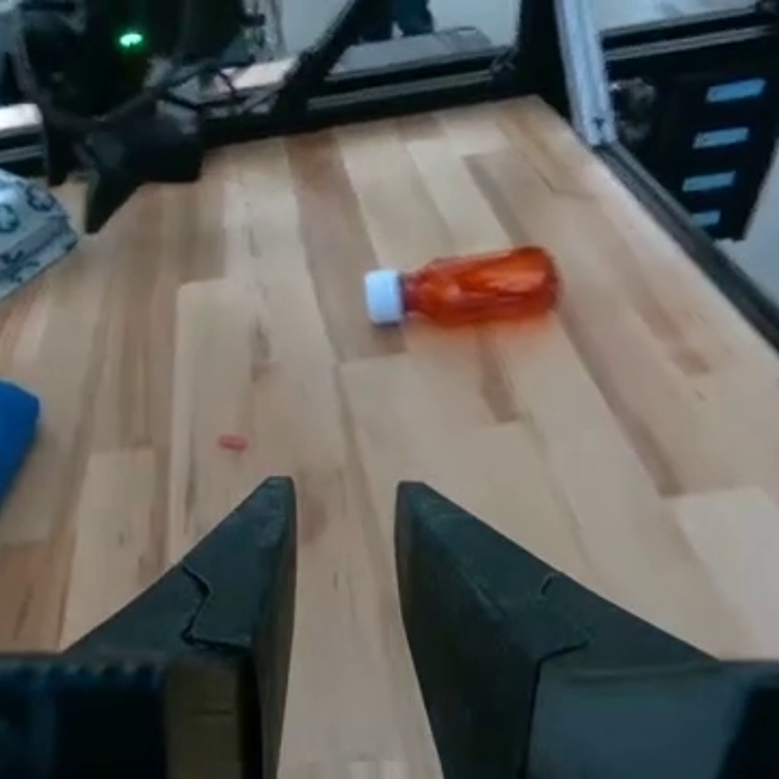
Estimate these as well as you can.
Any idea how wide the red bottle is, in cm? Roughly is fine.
4 centimeters
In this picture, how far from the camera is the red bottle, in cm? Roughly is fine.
40 centimeters
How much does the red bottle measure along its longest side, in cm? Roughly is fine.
11 centimeters
